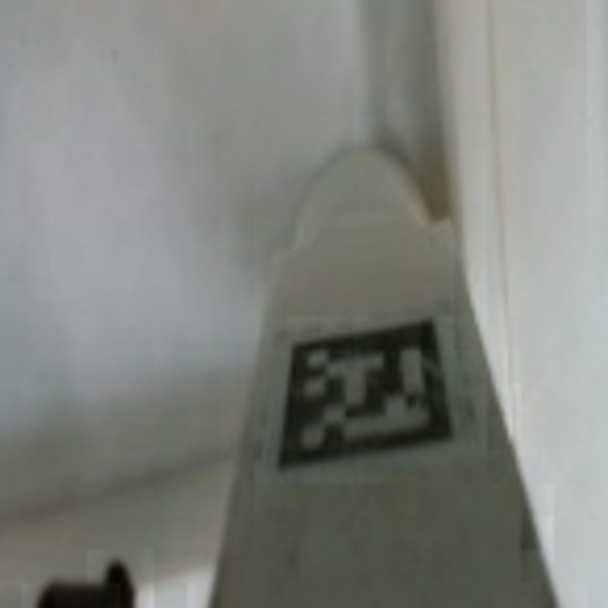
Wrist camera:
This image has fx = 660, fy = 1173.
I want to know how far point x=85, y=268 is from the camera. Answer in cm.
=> 15
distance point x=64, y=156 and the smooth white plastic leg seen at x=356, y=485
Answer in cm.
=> 10
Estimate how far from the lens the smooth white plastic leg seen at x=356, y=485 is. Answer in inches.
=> 3
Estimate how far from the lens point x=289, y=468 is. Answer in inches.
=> 3
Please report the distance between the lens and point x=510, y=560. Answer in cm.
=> 6
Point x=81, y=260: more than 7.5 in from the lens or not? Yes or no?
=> No.
